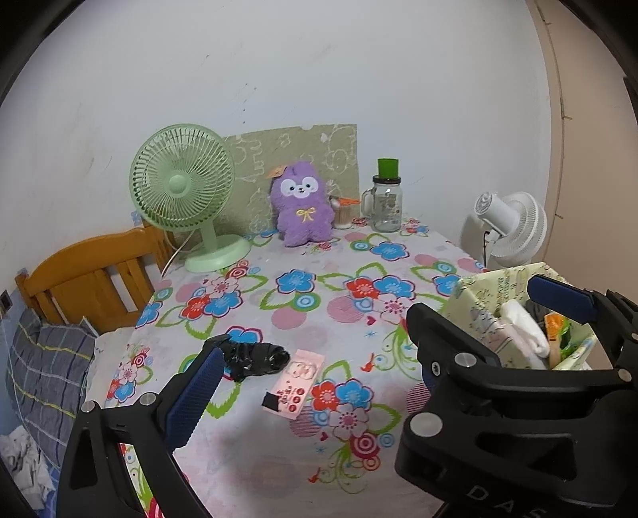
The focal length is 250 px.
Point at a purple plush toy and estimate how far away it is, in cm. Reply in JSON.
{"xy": [304, 203], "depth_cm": 55.0}
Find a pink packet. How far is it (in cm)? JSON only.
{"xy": [297, 383], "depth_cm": 25.5}
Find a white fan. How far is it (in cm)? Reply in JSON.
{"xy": [514, 227], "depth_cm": 62.7}
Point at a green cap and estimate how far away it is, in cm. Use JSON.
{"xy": [388, 168], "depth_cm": 53.0}
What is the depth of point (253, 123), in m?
0.524
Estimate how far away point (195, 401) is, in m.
0.077
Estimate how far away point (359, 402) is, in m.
0.237
